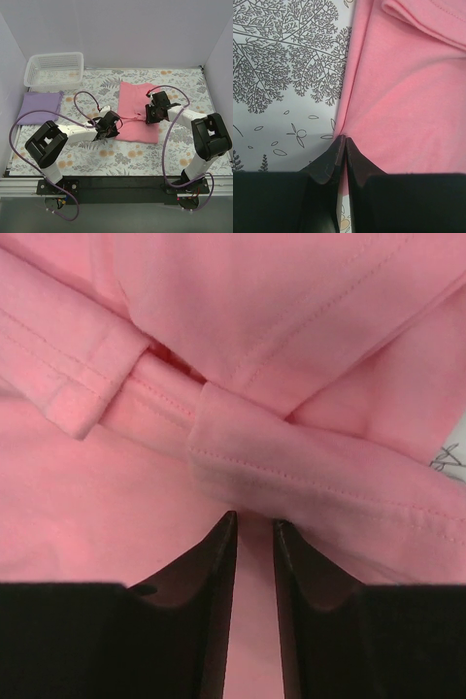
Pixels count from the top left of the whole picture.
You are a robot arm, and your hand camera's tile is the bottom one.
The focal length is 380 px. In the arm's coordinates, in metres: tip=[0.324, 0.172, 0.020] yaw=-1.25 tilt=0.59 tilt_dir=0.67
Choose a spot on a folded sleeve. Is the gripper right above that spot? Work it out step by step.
Folded sleeve: pixel (335, 476)
Going straight down, the gripper lands at: (253, 519)
Offset right in the picture ≈ 0.030 m
Offset up in the picture ≈ 0.025 m
Picture right, in the arm's axes = (cos(yaw), sin(yaw)) = (cos(-1.25), sin(-1.25)) = (0.315, -0.949)
Picture up, in the arm's axes = (-sin(yaw), cos(yaw)) = (0.949, 0.315)
Move = offset right * picture right + offset up * picture up = 0.030 * (0.315, -0.949) + 0.025 * (0.949, 0.315) = (0.033, -0.021) m
Goal = tip + move = (0.324, 0.172) + (0.033, -0.021) = (0.357, 0.151) m
Distance to move = sqrt(0.033^2 + (-0.021)^2) = 0.039 m
Lined up (within 0.02 m)? 0.039 >= 0.02, so no
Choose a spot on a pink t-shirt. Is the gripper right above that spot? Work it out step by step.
Pink t-shirt: pixel (63, 485)
Going straight down, the gripper lands at: (253, 519)
Offset right in the picture ≈ -0.084 m
Offset up in the picture ≈ 0.008 m
Picture right, in the arm's axes = (cos(yaw), sin(yaw)) = (cos(-1.25), sin(-1.25)) = (0.315, -0.949)
Picture up, in the arm's axes = (-sin(yaw), cos(yaw)) = (0.949, 0.315)
Move = offset right * picture right + offset up * picture up = -0.084 * (0.315, -0.949) + 0.008 * (0.949, 0.315) = (-0.019, 0.082) m
Goal = tip + move = (0.324, 0.172) + (-0.019, 0.082) = (0.305, 0.254) m
Distance to move = sqrt((-0.019)^2 + 0.082^2) = 0.084 m
Lined up (within 0.02 m)? 0.084 >= 0.02, so no
